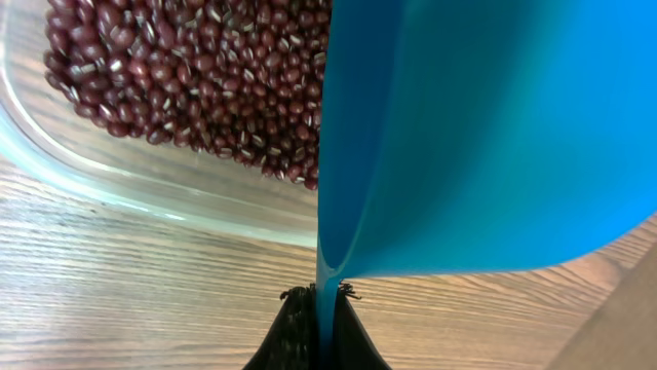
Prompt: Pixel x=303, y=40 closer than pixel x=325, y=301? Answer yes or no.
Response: No.

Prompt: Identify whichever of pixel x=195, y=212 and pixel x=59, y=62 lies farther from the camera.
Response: pixel x=195, y=212

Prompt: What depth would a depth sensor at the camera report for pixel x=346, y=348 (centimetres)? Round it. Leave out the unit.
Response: 6

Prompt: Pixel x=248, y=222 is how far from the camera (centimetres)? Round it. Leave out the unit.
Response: 21

